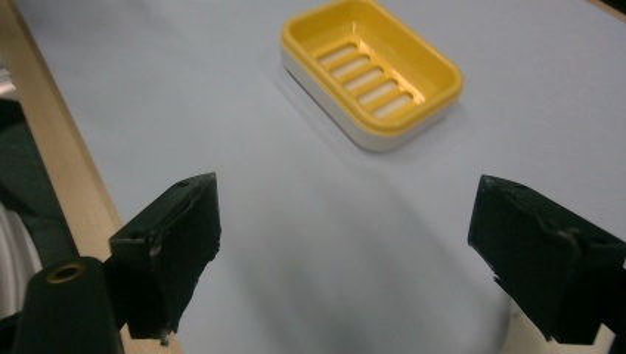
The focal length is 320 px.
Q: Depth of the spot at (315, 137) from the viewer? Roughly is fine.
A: 24 cm
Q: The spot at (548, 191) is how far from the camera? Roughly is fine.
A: 23 cm
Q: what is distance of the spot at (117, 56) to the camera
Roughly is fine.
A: 27 cm
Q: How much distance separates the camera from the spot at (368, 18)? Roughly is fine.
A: 28 cm
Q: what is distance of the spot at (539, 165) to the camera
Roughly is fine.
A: 24 cm
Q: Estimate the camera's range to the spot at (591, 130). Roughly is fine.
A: 27 cm
